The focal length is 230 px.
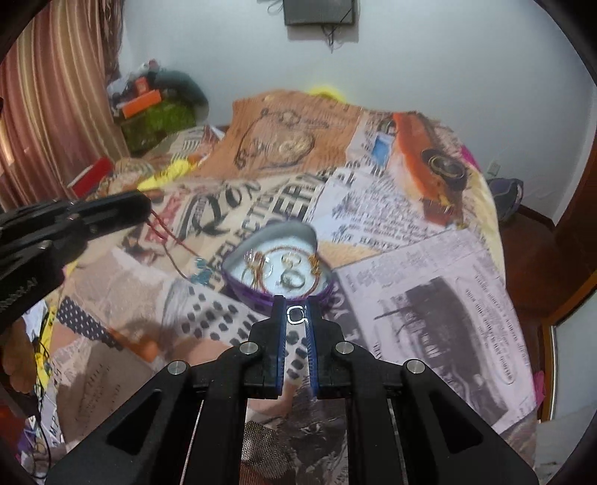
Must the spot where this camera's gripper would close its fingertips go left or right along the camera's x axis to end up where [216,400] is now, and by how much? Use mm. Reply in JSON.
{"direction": "left", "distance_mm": 22}

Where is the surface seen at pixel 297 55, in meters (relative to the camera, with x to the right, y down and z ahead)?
(0.041, -1.129, 1.012)

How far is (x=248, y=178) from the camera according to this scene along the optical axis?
51.6 centimetres

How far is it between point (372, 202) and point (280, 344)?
264mm

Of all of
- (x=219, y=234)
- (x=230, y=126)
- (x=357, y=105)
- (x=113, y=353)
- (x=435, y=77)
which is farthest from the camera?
(x=357, y=105)

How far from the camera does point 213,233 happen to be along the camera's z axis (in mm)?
274

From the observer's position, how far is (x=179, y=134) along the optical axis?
1.003 m

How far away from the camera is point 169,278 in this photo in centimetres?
21.8

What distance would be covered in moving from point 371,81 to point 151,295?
4.645 ft

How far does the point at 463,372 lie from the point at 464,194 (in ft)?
1.597

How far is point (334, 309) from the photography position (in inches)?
7.84

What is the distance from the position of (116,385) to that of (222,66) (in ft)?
5.659

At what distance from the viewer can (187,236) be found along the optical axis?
12.12 inches

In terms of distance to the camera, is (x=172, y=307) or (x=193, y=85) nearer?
(x=172, y=307)

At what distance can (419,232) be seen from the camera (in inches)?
10.07

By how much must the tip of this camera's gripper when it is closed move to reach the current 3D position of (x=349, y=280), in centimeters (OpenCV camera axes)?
(5.6, -0.3, 9.2)

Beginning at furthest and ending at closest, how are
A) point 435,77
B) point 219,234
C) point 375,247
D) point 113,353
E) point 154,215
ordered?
point 435,77
point 154,215
point 219,234
point 375,247
point 113,353

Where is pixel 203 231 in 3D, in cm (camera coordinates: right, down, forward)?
(-11.1, -2.0, 28.1)

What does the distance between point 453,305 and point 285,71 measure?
1.481 metres

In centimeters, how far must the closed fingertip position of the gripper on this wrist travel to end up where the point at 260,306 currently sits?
7.0

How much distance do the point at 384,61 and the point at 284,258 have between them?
4.382 ft

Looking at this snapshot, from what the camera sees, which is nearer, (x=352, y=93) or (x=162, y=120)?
(x=352, y=93)

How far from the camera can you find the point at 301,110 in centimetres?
58.6

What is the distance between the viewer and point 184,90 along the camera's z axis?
1.204m

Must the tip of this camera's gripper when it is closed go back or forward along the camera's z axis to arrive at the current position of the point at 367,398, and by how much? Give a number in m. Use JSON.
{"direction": "back", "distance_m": 0.076}

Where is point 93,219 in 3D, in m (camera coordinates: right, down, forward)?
(-0.095, -0.013, 0.080)
